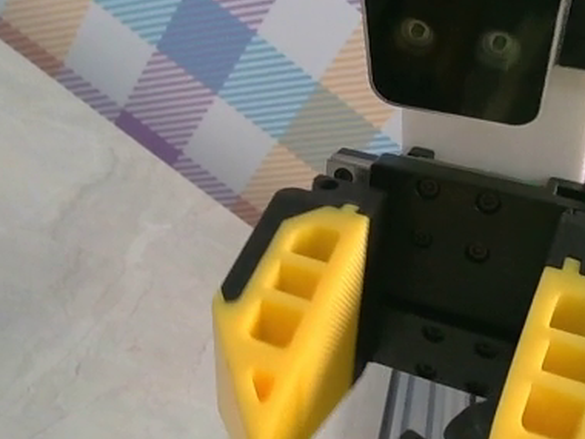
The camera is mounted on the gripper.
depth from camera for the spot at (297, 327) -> around 130 mm
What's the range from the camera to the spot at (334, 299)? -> around 136 mm
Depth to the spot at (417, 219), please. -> around 165 mm
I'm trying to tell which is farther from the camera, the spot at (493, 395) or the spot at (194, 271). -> the spot at (194, 271)
